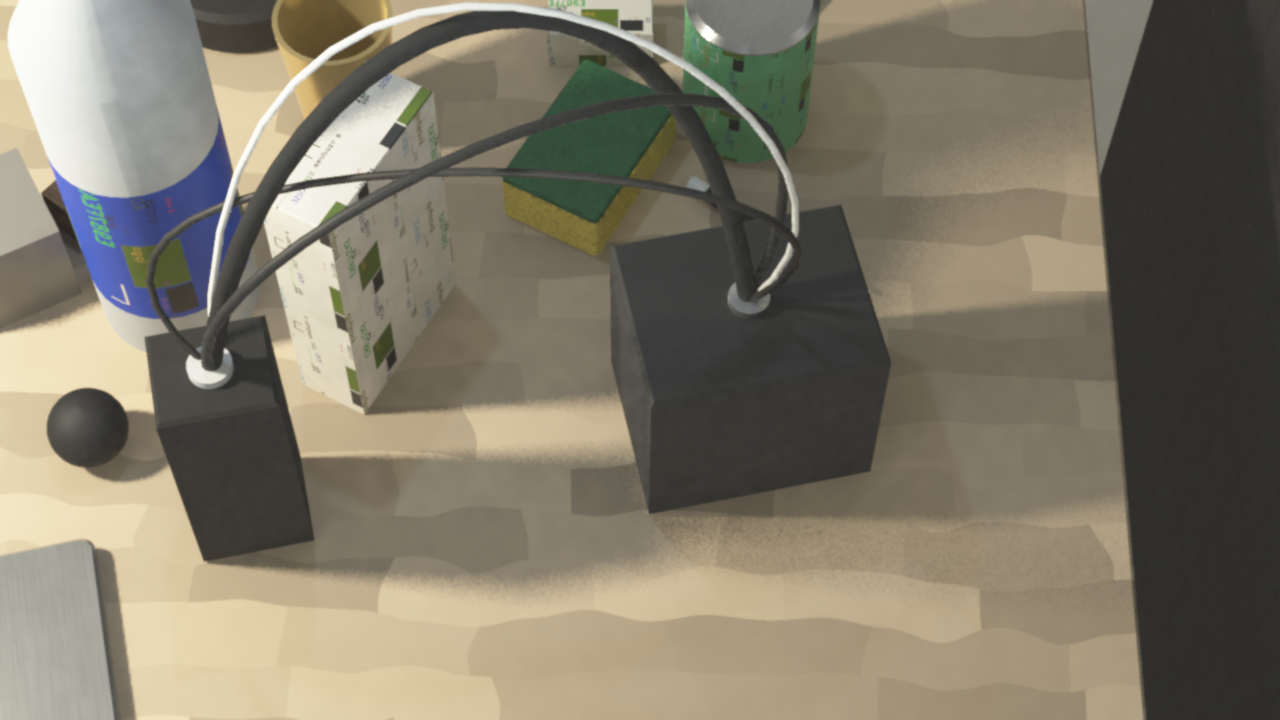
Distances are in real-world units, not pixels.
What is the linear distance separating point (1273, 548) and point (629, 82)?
479 mm

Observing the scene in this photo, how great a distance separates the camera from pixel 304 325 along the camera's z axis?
3.995 feet

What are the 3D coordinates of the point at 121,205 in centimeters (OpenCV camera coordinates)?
(-25.8, -7.7, 116.3)

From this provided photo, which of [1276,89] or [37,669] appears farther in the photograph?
[1276,89]

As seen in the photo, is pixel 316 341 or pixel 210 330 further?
pixel 316 341

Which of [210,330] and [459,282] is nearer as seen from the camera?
[210,330]

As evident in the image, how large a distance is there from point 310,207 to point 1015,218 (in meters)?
0.431

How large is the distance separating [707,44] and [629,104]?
0.273m

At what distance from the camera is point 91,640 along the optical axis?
3.907ft

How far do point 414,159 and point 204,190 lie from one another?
0.108 m

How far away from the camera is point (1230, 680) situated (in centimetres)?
150.6

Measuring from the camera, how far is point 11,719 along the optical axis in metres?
1.169

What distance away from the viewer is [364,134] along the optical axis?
114.7cm

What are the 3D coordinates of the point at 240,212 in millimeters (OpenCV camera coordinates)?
(-213, -79, 1247)

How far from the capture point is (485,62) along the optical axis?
139.5cm

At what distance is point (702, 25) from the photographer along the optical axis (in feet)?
4.173

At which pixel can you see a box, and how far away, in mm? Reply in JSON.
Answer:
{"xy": [372, 256], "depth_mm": 1183}

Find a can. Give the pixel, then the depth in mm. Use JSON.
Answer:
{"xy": [752, 69], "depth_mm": 1277}

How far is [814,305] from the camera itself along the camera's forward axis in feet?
3.835
